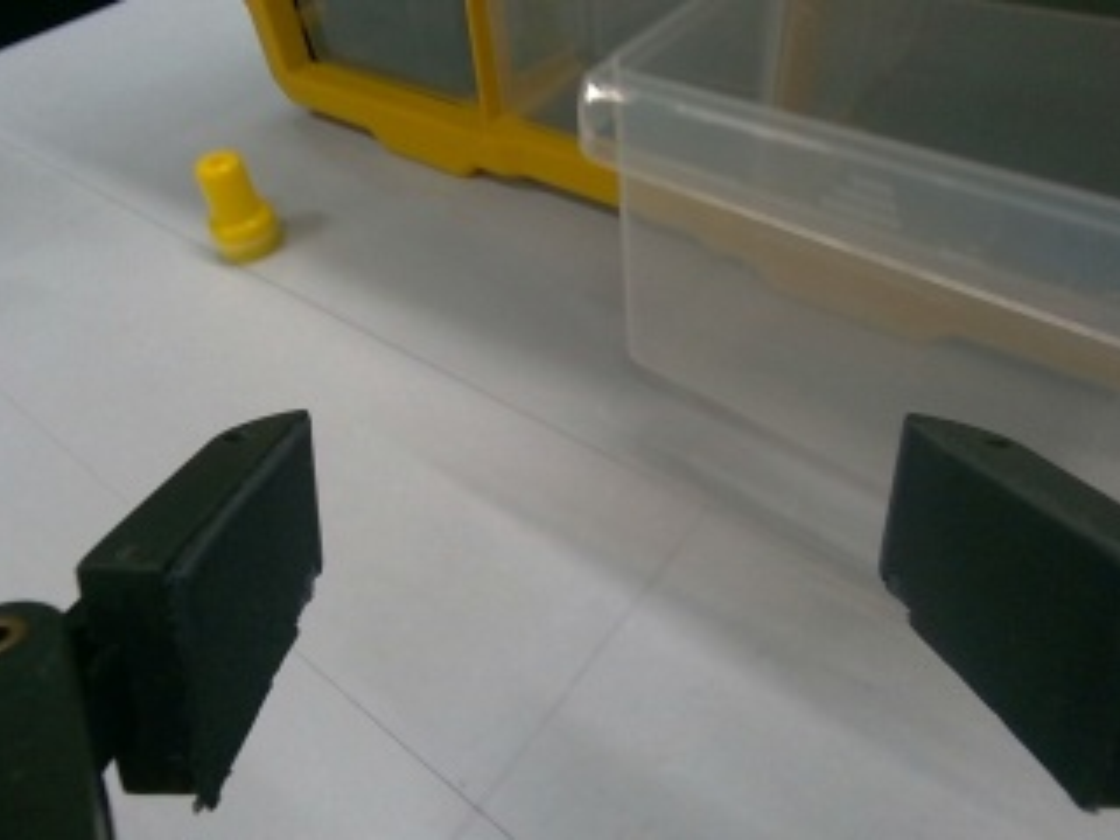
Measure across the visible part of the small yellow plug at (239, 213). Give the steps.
True size ≈ 3.9 cm
Edges: (220, 153), (254, 256)
Size in the image = √((254 - 220)² + (256 - 153)²) = 108 px
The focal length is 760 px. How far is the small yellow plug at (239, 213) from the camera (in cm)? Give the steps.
Depth = focal length × true size / size in the image = 760 × 3.9 / 108 = 27.4 cm
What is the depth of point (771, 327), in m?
0.165
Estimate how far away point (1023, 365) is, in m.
0.135
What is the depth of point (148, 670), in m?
0.065
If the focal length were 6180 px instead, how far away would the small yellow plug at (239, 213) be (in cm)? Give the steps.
Depth = focal length × true size / size in the image = 6180 × 3.9 / 108 = 223.2 cm
